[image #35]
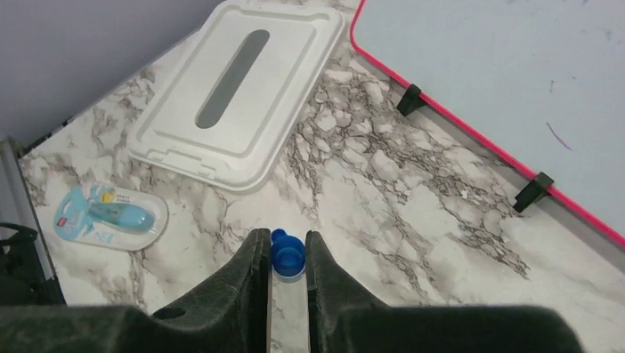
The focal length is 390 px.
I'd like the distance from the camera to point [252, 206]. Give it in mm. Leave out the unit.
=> 421
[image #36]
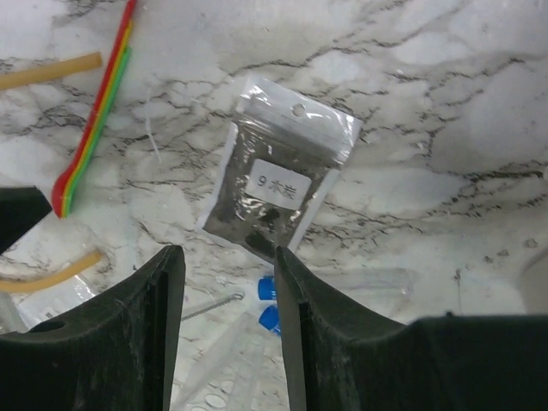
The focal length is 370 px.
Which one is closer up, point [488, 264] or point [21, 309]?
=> point [488, 264]
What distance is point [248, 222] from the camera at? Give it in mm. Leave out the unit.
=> 209
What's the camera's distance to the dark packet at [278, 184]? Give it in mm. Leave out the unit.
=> 194
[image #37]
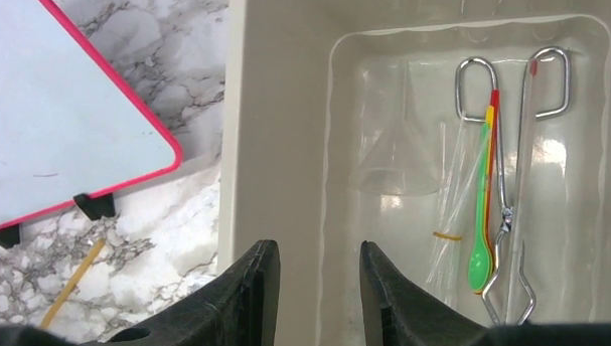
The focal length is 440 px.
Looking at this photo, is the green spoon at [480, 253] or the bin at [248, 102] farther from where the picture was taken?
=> green spoon
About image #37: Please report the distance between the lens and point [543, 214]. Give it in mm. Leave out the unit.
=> 292
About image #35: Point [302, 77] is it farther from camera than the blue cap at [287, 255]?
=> yes
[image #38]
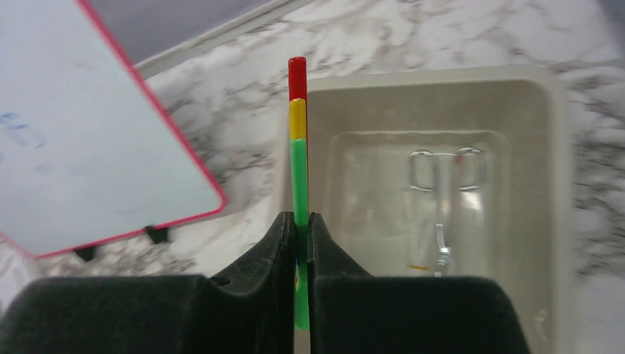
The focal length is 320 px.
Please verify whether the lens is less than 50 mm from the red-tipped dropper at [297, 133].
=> no
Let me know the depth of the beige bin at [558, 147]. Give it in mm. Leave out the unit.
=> 206
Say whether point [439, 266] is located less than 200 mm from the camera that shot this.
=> no
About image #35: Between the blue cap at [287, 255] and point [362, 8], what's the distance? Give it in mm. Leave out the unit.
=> 399
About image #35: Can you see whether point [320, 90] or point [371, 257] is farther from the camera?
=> point [320, 90]
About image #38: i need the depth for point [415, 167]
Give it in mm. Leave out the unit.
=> 374
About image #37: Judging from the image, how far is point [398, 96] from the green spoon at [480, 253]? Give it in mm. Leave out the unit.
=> 135
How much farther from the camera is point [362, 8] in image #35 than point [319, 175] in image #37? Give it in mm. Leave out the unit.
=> 141
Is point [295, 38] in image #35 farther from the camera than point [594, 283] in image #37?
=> yes
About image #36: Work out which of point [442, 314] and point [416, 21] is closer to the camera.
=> point [416, 21]
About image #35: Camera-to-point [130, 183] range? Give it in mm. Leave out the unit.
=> 479
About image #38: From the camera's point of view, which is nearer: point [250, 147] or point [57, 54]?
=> point [57, 54]
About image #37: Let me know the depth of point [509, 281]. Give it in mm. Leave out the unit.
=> 297
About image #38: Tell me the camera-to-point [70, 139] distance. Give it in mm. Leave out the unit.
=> 376
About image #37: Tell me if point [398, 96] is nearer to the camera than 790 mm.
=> yes
